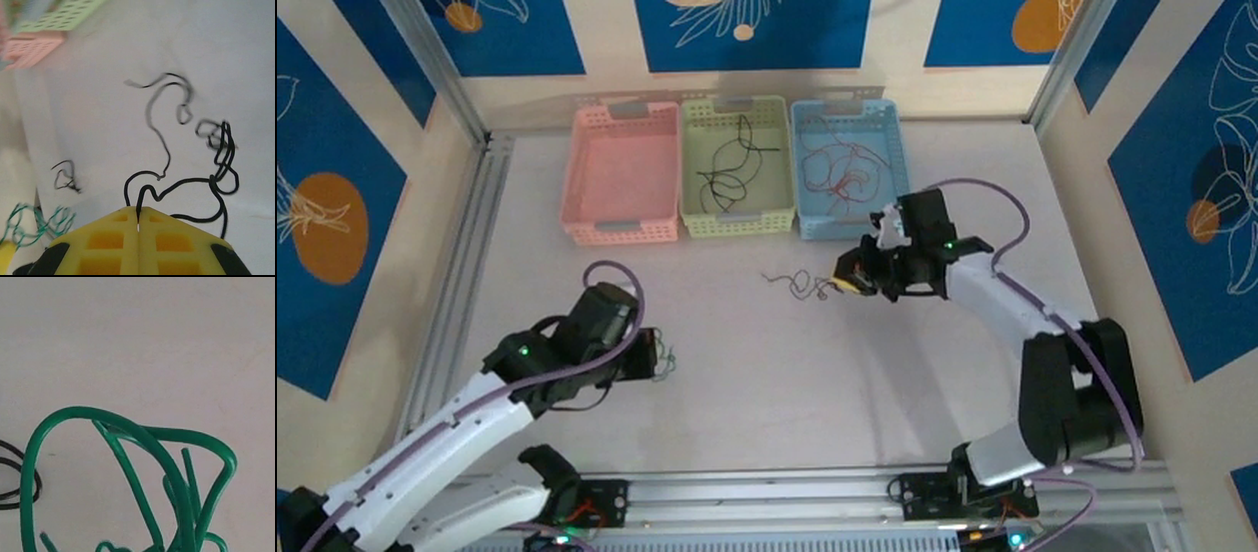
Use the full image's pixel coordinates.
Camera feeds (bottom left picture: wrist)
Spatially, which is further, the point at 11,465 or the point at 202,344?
the point at 202,344

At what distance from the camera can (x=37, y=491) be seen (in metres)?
0.21

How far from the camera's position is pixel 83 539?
0.21 m

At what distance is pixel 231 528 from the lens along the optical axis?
0.23 meters

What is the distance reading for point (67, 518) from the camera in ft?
0.69

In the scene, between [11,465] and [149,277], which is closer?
[11,465]

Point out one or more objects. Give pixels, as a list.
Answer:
- green cable [121, 444]

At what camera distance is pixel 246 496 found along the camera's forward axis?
0.753 feet

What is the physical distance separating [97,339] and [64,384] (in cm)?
2.8

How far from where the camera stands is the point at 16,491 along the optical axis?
20.8cm

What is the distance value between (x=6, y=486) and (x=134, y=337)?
0.317ft

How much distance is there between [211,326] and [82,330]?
0.225 ft

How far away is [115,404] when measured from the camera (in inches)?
8.79

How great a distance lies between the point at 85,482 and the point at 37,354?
0.07 meters

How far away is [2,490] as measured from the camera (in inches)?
8.22

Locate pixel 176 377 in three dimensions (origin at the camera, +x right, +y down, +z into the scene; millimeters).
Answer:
(21, -19, 231)

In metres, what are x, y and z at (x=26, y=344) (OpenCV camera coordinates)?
(-0.053, -0.033, 0.219)

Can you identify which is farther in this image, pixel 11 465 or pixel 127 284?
pixel 127 284
